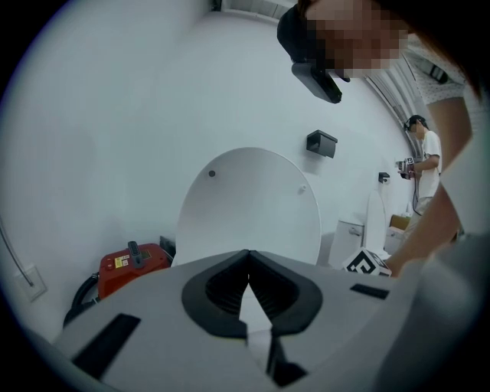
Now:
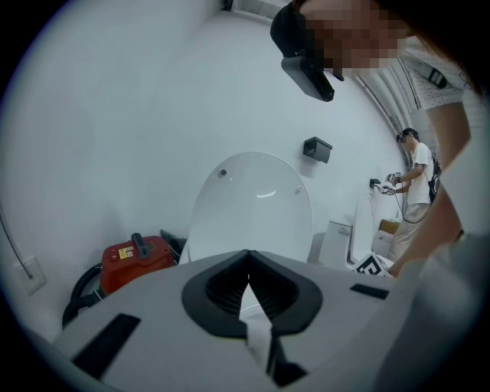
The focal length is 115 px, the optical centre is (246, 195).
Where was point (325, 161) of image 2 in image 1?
[331, 155]
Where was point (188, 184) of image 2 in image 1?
[185, 187]
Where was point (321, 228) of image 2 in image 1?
[330, 228]
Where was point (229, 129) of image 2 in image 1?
[225, 127]
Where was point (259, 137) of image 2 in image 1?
[257, 134]
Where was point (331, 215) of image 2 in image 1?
[340, 214]
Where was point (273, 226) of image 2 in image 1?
[275, 231]
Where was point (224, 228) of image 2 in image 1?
[217, 237]
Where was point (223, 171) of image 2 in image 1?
[213, 172]
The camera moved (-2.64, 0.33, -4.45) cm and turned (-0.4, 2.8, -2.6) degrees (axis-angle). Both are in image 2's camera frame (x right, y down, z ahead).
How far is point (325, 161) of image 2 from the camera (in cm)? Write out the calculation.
Same point in image 1: (331, 155)
Lens distortion: too large to triangulate
Depth by eye ≈ 66.7 cm
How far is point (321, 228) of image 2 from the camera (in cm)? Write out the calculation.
Same point in image 1: (330, 228)
Lens distortion: too large to triangulate
Depth by eye ≈ 83.4 cm
